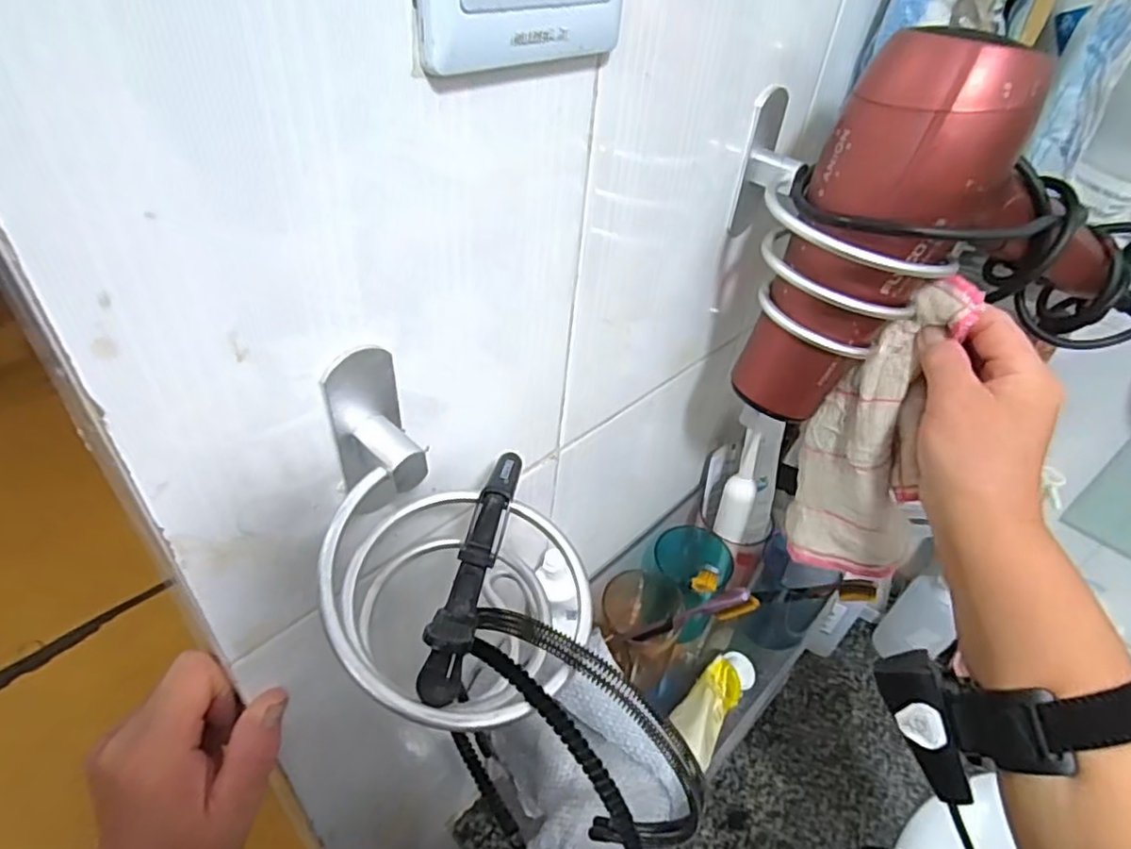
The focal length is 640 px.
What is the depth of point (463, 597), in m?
0.26
